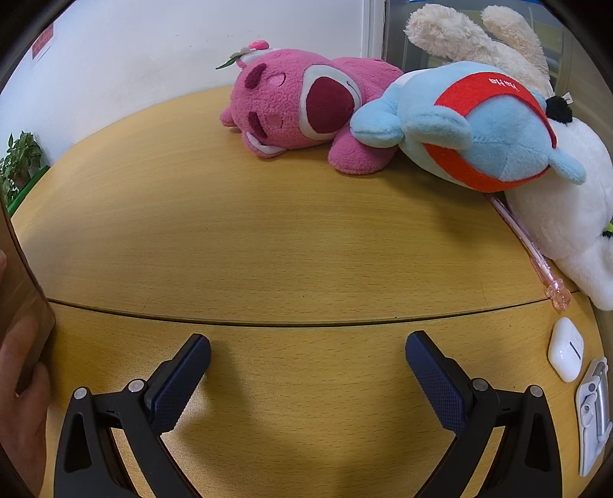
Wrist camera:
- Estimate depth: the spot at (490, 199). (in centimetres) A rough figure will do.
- approximately 18 cm
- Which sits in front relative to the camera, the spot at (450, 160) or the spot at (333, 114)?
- the spot at (450, 160)
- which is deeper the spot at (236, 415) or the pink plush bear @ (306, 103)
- the pink plush bear @ (306, 103)
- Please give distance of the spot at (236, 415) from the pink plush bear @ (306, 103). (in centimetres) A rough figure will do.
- approximately 22 cm
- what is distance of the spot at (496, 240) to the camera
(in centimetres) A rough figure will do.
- approximately 15 cm
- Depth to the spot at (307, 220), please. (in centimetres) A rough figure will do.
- approximately 16 cm
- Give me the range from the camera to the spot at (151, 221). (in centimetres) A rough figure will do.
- approximately 17 cm
